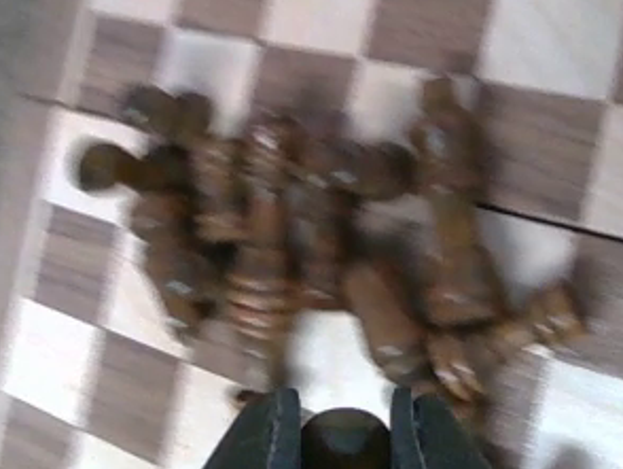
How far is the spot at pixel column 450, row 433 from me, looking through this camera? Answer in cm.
~8.2 centimetres
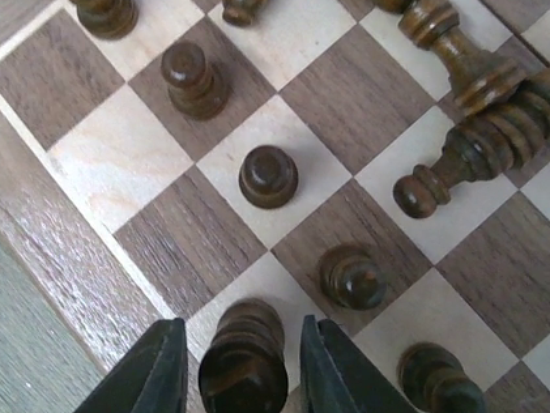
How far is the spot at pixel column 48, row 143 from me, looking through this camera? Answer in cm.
~13.8 centimetres
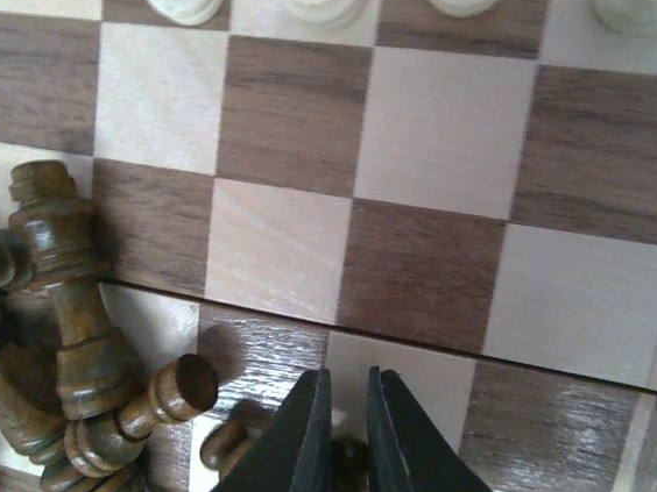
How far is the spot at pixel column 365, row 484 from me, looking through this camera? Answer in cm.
~10.1 centimetres
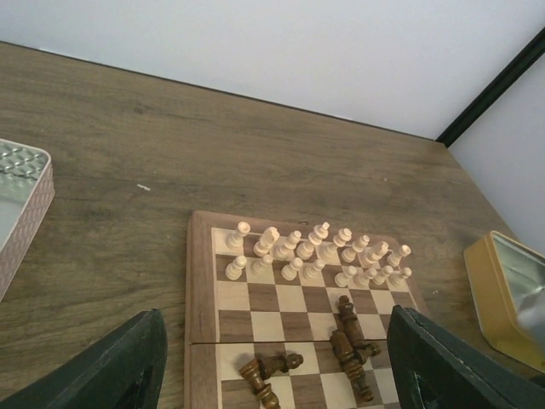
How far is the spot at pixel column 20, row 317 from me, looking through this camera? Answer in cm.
~25.7 centimetres
